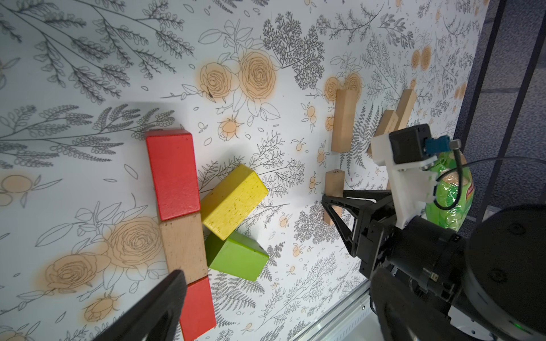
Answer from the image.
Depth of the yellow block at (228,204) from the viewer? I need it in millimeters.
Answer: It's 165 millimeters away.
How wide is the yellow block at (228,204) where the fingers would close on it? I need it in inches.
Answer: The yellow block at (228,204): about 1.6 inches.
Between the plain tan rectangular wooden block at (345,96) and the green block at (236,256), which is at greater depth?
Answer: The plain tan rectangular wooden block.
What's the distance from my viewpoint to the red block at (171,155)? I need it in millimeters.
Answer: Its depth is about 132 millimeters.
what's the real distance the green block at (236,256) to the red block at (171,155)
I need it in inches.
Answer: The distance is about 4.2 inches.
